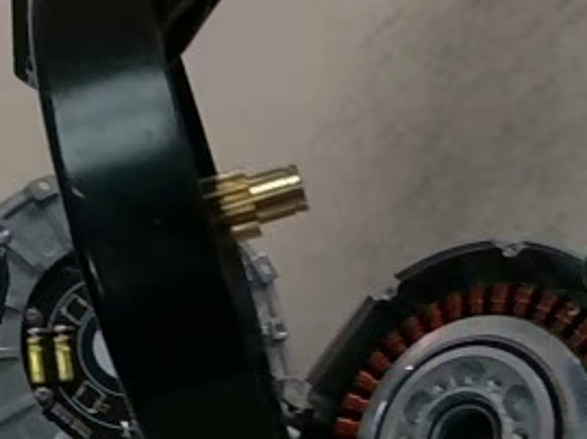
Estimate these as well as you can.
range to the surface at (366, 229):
10.5 in
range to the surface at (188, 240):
3.7 in
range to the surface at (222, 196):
4.1 in
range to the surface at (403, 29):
11.9 in
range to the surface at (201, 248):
3.7 in
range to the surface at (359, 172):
11.1 in
